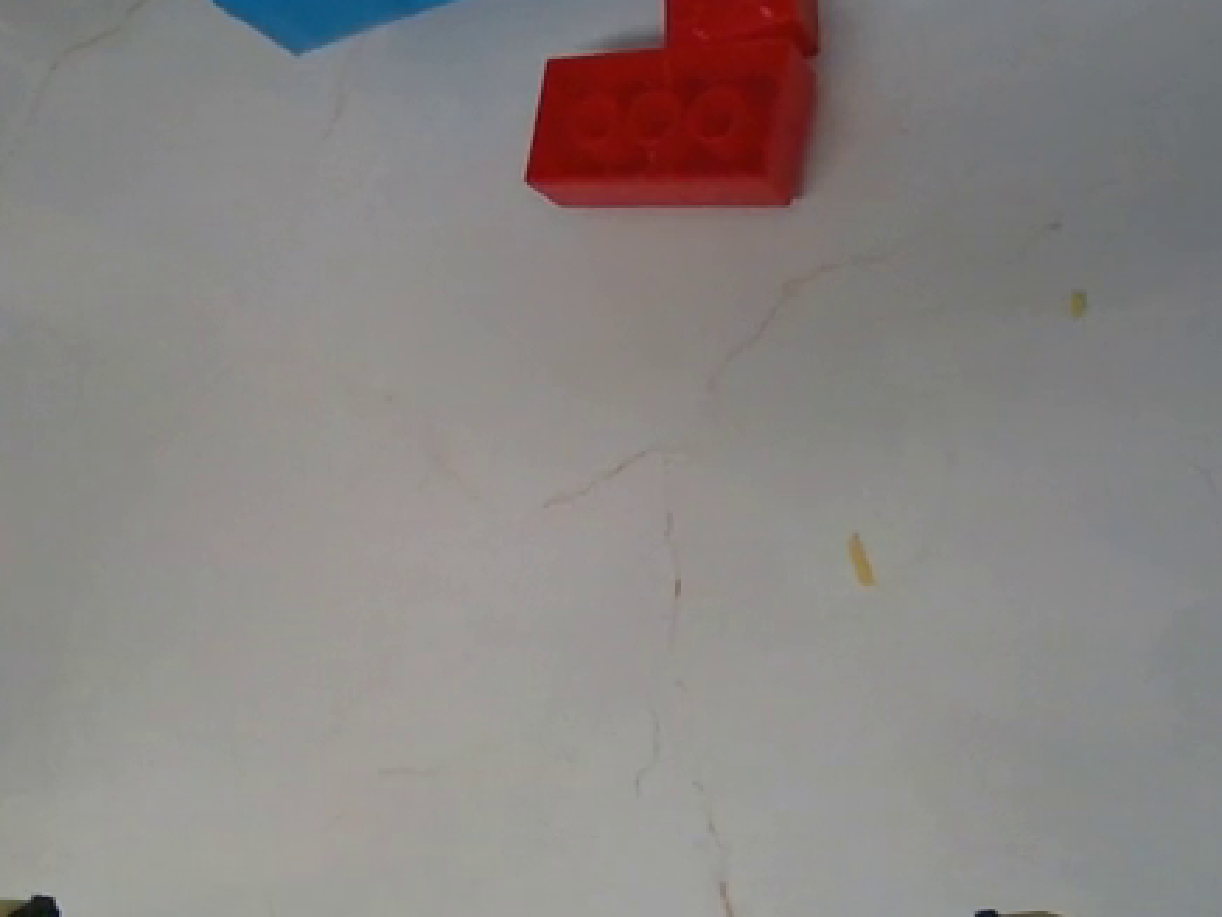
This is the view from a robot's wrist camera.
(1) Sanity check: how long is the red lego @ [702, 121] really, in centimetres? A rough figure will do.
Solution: 7 centimetres.
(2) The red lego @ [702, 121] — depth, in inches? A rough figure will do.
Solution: Somewhere near 10 inches.
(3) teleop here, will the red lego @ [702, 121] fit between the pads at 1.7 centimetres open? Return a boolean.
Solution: false
